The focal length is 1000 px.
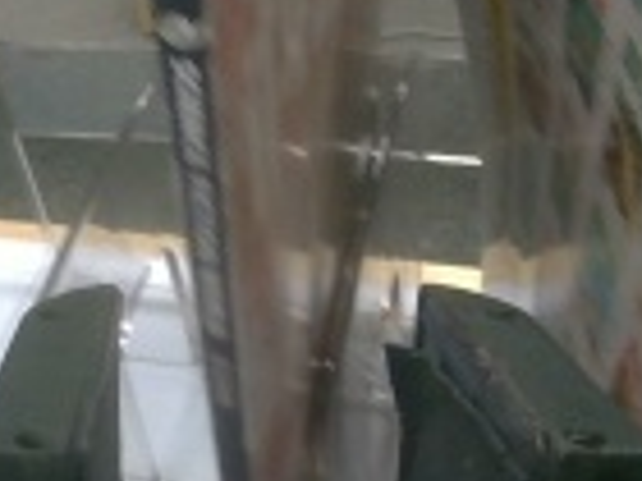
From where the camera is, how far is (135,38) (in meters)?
1.76

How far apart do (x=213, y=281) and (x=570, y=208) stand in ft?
0.36

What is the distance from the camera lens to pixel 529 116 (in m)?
0.26

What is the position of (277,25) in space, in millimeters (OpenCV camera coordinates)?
(-7, -29, 139)

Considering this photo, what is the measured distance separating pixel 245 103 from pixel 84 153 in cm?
27.3

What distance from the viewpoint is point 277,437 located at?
0.598 feet

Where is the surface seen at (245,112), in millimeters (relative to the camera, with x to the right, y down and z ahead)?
(-10, -16, 126)

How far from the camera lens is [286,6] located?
0.474 feet

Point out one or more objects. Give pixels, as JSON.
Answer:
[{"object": "thin book", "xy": [263, 208]}]

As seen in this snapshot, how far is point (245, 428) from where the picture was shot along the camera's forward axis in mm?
155

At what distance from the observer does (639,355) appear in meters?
0.17

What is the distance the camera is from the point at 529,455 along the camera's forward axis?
0.252 ft

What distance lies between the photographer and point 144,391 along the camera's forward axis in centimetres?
38.8
